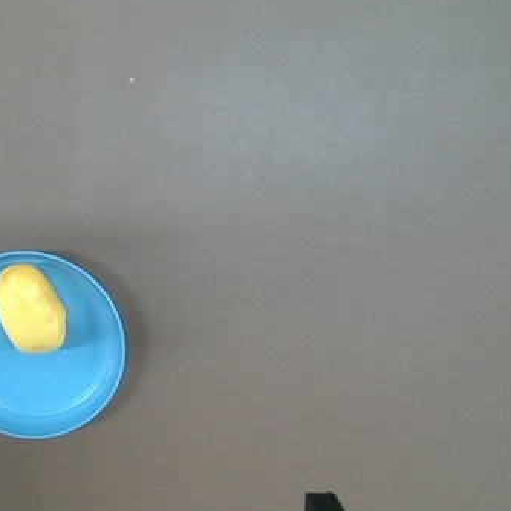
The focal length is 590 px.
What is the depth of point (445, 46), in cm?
55.3
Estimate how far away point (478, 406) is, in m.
0.63
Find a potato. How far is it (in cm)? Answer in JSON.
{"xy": [29, 308], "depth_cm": 55.9}
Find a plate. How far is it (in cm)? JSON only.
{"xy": [60, 378], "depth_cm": 62.4}
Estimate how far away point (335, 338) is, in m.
0.61
